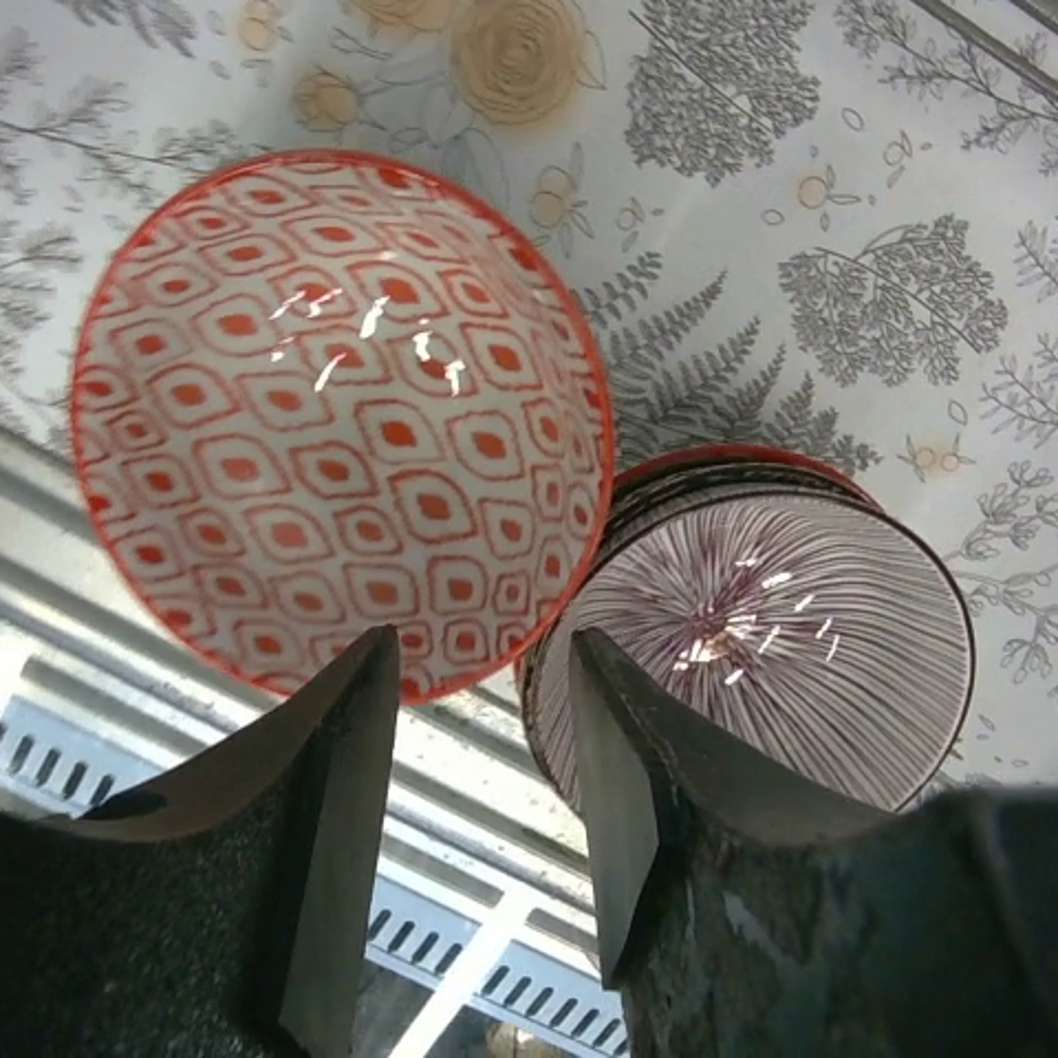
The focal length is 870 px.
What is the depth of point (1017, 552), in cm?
30.2
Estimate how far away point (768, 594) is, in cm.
25.5
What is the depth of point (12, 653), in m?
0.31
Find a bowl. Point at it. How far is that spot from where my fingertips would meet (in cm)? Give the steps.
Where the fingertips would meet: at (484, 647), depth: about 14.9 cm
Bowl: at (340, 413), depth: about 22.8 cm
Forward = object depth - fingertip depth = 22.8 - 14.9 = 7.9 cm
Right of the fingertips: about -3.8 cm
Down from the fingertips: about -5.2 cm
Distance = sqrt(forward^2 + right^2 + down^2) = sqrt(7.9^2 + (-3.8)^2 + (-5.2)^2) = 10.2 cm
